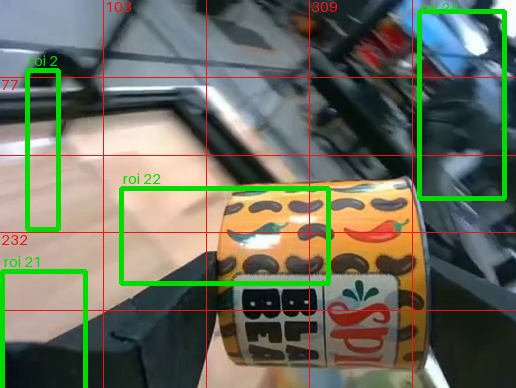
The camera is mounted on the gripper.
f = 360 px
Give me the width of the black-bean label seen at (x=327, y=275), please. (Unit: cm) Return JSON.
{"result_cm": 5.4}
